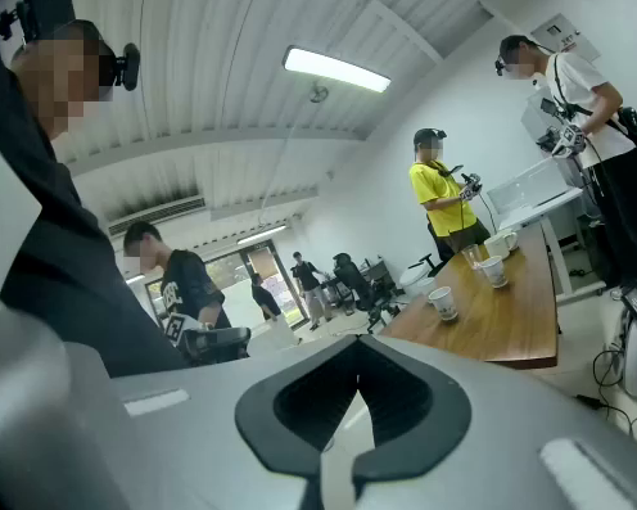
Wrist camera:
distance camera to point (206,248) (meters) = 4.534
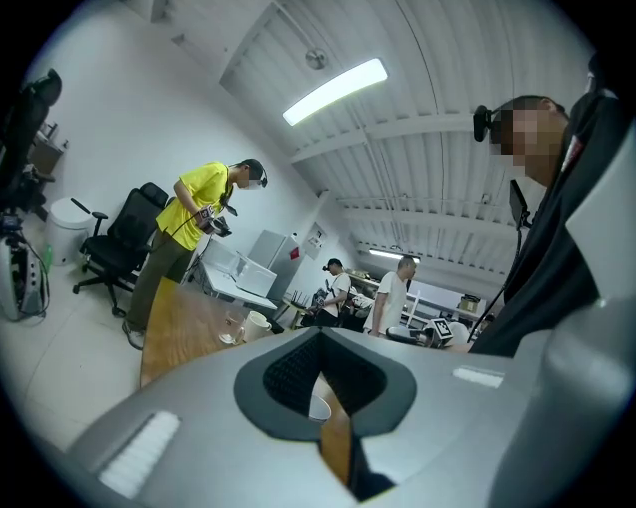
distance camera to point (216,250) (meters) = 1.286
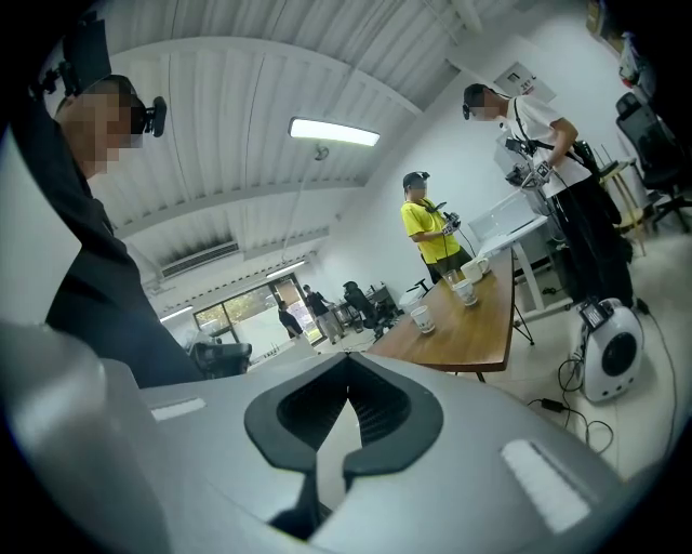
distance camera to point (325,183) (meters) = 2.597
